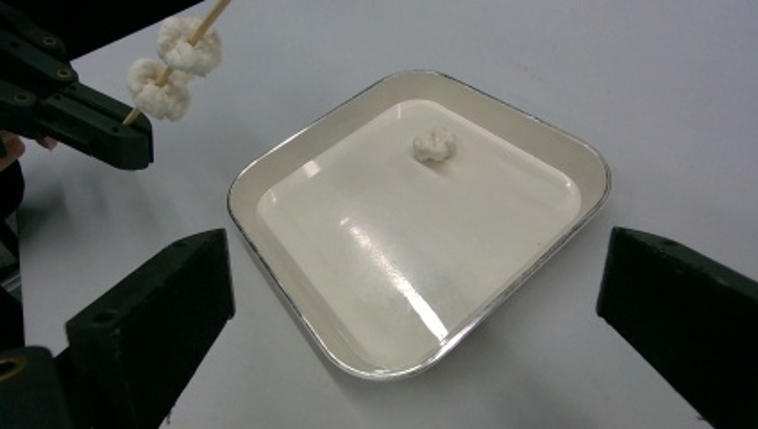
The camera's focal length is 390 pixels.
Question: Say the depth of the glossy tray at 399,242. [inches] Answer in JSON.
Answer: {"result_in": 7.4}

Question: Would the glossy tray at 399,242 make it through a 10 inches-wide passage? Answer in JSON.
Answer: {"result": true}

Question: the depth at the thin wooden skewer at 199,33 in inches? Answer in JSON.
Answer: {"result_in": 5.3}

